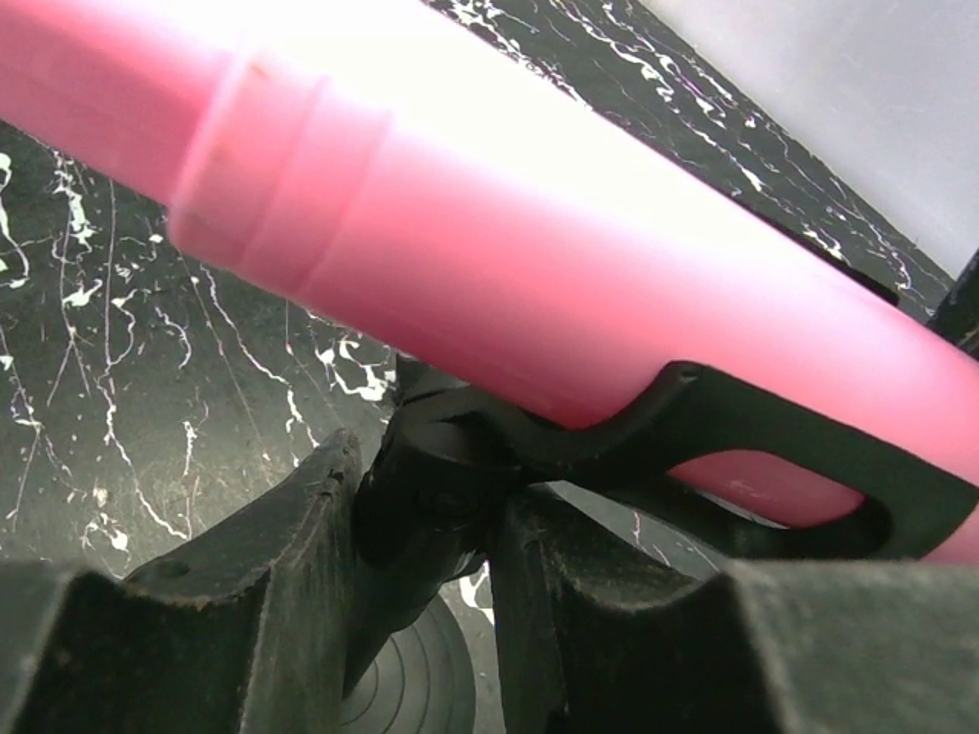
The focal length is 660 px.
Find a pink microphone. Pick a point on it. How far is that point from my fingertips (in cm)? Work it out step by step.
Where the fingertips would meet: pixel (421, 452), depth ≈ 14.9 cm
Pink microphone: pixel (378, 172), depth ≈ 6.5 cm
Forward = object depth - fingertip depth = 6.5 - 14.9 = -8.4 cm
Right of the fingertips ≈ -0.3 cm
Down from the fingertips ≈ -3.8 cm
Straight-line distance = √(forward² + right² + down²) = √((-8.4)² + (-0.3)² + (-3.8)²) = 9.2 cm
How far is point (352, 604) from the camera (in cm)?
13.3
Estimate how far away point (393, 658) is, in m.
0.26
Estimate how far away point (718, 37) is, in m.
0.73
